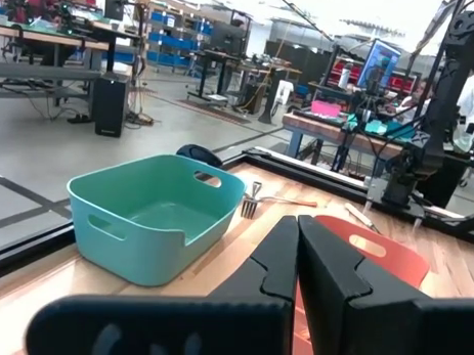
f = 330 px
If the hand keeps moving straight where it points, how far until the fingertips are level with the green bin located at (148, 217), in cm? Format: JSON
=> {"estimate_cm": 32.2}
